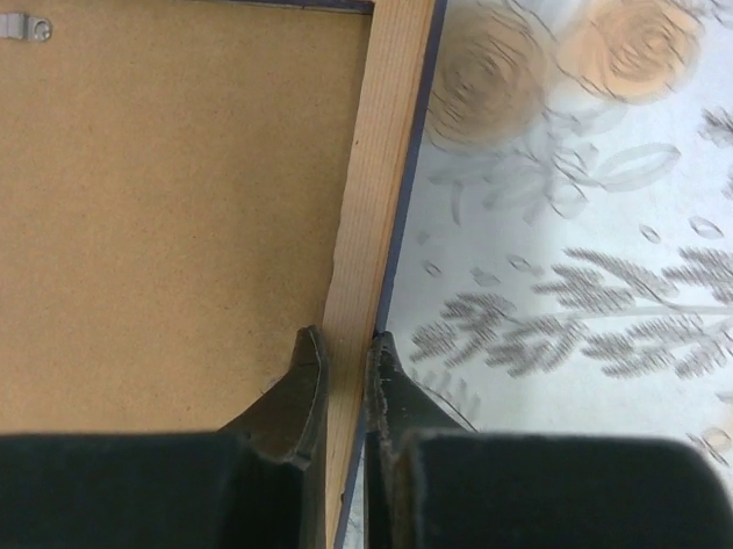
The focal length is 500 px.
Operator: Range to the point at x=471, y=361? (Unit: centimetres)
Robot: 15.1 cm.
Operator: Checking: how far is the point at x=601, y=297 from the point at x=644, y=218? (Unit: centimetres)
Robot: 2.4 cm.
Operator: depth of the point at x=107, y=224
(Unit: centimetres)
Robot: 16.2 cm.
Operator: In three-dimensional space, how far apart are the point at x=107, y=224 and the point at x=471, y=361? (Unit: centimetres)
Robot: 12.5 cm.
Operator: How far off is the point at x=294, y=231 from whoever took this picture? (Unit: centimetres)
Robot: 15.1 cm.
